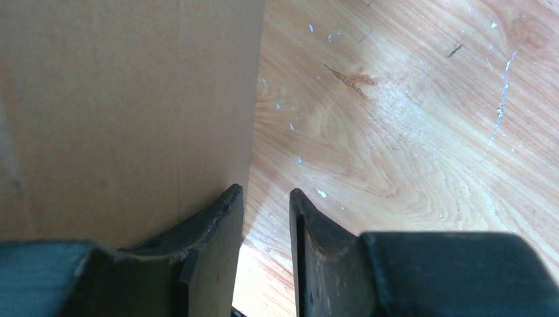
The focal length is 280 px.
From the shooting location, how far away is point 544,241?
155 millimetres

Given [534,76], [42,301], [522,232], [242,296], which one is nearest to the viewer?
[42,301]

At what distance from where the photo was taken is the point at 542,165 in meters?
0.141

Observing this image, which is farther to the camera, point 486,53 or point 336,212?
point 336,212

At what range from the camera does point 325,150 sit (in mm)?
168

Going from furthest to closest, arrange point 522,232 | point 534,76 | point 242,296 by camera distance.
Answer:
point 242,296, point 522,232, point 534,76

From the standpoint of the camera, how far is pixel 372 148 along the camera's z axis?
160 mm

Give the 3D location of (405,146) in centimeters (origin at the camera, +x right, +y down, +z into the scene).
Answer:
(7.1, -0.5, 15.5)

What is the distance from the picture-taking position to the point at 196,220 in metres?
0.096

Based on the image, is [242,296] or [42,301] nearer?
[42,301]

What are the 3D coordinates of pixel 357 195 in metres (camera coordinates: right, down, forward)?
(0.050, 0.023, 0.173)

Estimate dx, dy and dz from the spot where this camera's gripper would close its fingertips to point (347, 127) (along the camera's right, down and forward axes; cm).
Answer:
(4.6, -3.5, 1.0)

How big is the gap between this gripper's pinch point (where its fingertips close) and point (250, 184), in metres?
0.042

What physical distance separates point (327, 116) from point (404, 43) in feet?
0.170

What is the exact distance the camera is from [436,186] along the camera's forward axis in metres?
0.159

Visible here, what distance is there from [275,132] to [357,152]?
5.0cm

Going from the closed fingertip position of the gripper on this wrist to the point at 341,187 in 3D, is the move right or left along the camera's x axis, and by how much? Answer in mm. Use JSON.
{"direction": "right", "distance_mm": 46}

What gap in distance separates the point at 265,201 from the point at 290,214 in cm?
5.6

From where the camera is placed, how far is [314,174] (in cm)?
17.5

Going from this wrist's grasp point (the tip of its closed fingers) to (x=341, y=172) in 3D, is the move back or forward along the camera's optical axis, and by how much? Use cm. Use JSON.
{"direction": "forward", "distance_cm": 2.1}

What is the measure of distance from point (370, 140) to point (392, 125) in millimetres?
14

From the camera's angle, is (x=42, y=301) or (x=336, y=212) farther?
(x=336, y=212)

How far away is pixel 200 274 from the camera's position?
7.2 cm

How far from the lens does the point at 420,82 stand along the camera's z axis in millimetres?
142

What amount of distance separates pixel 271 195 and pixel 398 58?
11.0 cm

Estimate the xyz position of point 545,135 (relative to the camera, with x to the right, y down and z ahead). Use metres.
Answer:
(0.131, -0.011, 0.136)

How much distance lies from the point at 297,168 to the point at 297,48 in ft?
0.229
